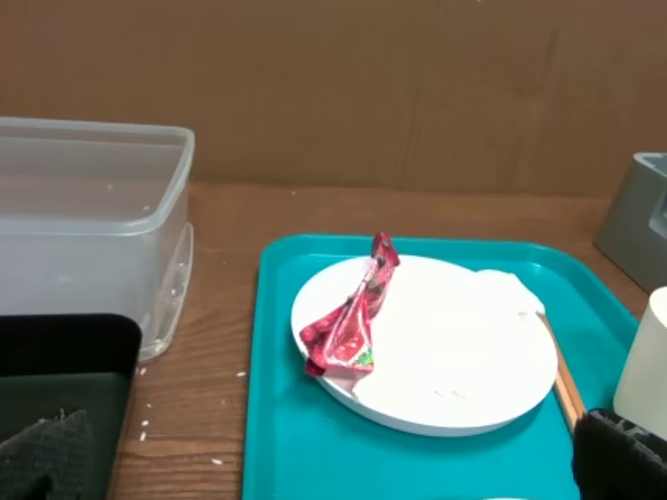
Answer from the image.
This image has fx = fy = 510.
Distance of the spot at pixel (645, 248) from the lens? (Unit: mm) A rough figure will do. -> 481
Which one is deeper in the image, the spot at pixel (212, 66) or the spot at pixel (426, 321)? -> spot at pixel (212, 66)
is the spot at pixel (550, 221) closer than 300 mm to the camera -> no
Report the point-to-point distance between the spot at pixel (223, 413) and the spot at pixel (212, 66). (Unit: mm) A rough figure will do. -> 380
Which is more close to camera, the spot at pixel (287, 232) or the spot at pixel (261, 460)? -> spot at pixel (261, 460)
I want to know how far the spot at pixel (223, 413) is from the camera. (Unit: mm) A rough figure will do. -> 309
